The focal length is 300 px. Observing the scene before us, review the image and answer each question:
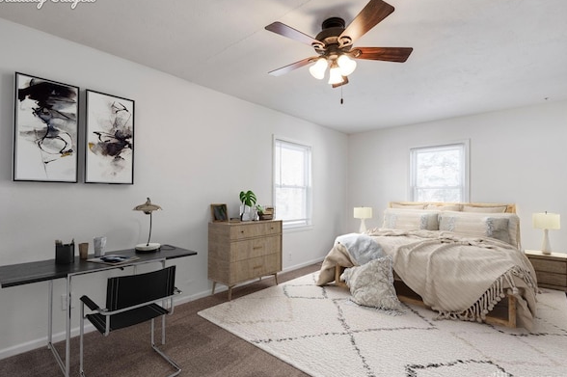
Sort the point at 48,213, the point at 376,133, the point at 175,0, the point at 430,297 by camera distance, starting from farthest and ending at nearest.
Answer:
1. the point at 376,133
2. the point at 430,297
3. the point at 48,213
4. the point at 175,0

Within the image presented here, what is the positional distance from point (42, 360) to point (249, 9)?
313 cm

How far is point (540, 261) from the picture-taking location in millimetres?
4121

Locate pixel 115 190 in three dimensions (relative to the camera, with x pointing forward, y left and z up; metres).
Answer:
(3.06, 1.69, -0.02)

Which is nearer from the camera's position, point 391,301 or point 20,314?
point 20,314

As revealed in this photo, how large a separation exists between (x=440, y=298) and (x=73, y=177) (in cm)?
375

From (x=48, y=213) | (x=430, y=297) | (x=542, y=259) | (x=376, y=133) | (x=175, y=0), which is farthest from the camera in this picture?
(x=376, y=133)

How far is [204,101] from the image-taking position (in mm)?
3895

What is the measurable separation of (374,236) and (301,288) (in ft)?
3.96

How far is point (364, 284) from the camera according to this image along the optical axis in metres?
3.49

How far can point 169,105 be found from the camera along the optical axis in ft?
11.5

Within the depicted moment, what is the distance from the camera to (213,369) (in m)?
2.23

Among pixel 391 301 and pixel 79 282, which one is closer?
pixel 79 282

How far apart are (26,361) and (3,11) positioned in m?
2.70

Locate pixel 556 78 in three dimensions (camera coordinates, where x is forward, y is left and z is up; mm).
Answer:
(3535, -3181, 1278)

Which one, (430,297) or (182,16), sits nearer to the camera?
(182,16)

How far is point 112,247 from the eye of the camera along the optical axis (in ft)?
9.88

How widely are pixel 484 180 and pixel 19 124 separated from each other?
5.98 m

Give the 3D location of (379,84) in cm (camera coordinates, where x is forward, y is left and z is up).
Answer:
(372, -117, 127)

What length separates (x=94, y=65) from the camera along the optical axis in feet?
9.57

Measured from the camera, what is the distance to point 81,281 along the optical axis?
2810 millimetres

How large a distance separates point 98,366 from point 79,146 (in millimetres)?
1875

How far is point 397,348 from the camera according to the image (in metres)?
2.50
